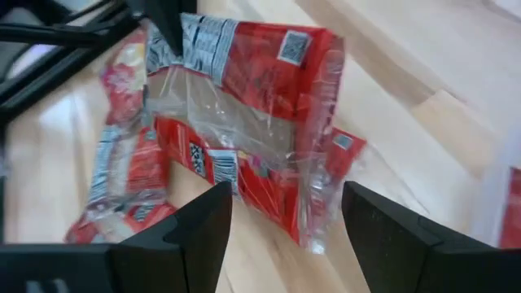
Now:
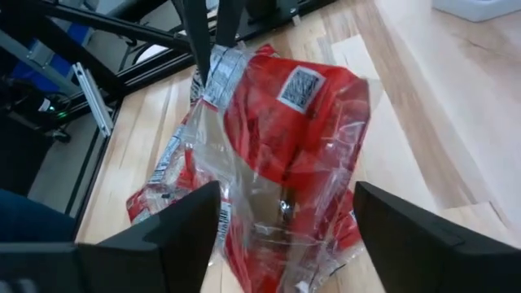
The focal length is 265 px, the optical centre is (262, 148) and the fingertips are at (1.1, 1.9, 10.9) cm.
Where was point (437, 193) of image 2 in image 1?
[401, 99]
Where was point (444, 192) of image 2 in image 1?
[407, 96]
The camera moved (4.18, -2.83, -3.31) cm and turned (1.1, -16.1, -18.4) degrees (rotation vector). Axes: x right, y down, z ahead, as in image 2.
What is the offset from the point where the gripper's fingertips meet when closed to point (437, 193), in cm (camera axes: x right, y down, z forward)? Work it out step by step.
Match in image 1: (401, 99)
Lens distortion: small
With the camera's turn undone = (401, 99) rotated by (-1.1, 16.1, 18.4) degrees = (525, 164)
Shift in x = 525 - 437 = 88 px
Pixels from centre = 525 - 262 = 263 px
Depth = (focal length * move right - pixels from centre * move ahead) / shift = (265 * 4.18 - 263 * (-3.31)) / 88 = (1107.7 - (-870.53)) / 88 = 1978.23 / 88 = 22.5 cm
Right of the camera = (x - centre x) * depth / focal length = (437 - 262) * 22.5 / 265 = 14.9 cm
Down from the camera = (y - centre y) * depth / focal length = (193 - 148) * 22.5 / 265 = 3.8 cm
Offset = (right, down, depth) - fingertips = (14.9, 3.8, 22.5) - (1.1, 1.9, 10.9) = (13.8, 1.9, 11.6) cm
Is that point where the fingertips would close? no
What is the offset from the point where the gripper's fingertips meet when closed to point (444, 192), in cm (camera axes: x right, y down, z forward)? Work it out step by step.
Match in image 1: (407, 96)
Lens distortion: small
With the camera's turn undone = (407, 96) rotated by (-1.1, 16.1, 18.4) degrees = (535, 163)
Shift in x = 535 - 444 = 91 px
Pixels from centre = 535 - 262 = 273 px
Depth = (focal length * move right - pixels from centre * move ahead) / shift = (265 * 4.18 - 273 * (-3.31)) / 91 = (1107.7 - (-903.63)) / 91 = 2011.33 / 91 = 22.1 cm
Right of the camera: about 15.4 cm
Down from the camera: about 3.7 cm
Offset = (right, down, depth) - fingertips = (15.4, 3.7, 22.1) - (1.1, 1.9, 10.9) = (14.3, 1.8, 11.2) cm
Is that point where the fingertips would close? no
